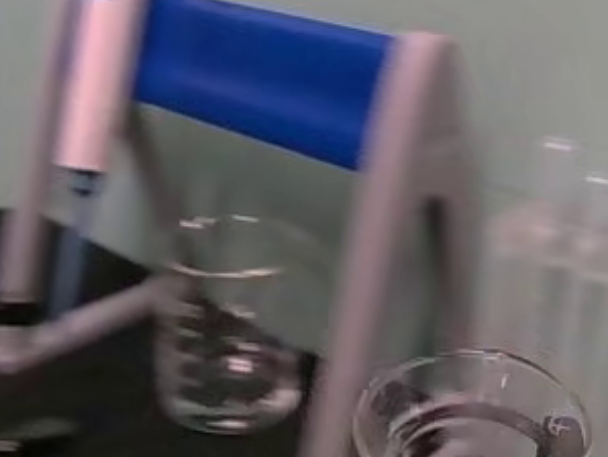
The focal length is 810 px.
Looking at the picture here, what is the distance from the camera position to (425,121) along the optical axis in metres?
0.38

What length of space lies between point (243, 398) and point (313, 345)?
0.11m

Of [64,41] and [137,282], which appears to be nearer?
[64,41]

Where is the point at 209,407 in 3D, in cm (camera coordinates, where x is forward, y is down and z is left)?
(52.6, 11.2, 5.7)

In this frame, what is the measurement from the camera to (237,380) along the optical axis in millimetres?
522

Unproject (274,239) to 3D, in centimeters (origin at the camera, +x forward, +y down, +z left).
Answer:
(55.5, 0.7, 1.8)

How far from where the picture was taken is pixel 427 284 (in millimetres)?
525

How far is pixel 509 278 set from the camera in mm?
398

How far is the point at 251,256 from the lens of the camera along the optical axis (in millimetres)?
565

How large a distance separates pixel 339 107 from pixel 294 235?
150 mm

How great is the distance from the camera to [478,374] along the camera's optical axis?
161mm

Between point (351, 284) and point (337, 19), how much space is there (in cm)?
20.6

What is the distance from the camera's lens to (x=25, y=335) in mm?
601

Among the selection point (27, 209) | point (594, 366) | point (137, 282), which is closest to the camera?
point (594, 366)

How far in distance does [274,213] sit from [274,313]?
124 millimetres

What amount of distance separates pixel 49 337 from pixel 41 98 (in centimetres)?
17.8

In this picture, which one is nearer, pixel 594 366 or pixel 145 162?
pixel 594 366

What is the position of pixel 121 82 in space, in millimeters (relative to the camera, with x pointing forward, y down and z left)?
(494, -87, 106)

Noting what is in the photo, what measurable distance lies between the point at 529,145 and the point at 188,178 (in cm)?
31.6

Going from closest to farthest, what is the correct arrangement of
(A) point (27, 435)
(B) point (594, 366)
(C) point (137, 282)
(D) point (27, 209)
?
(A) point (27, 435) < (B) point (594, 366) < (D) point (27, 209) < (C) point (137, 282)

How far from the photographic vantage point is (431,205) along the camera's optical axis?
1.365ft

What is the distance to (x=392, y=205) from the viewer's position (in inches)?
14.97

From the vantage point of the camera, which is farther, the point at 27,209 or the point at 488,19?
the point at 27,209
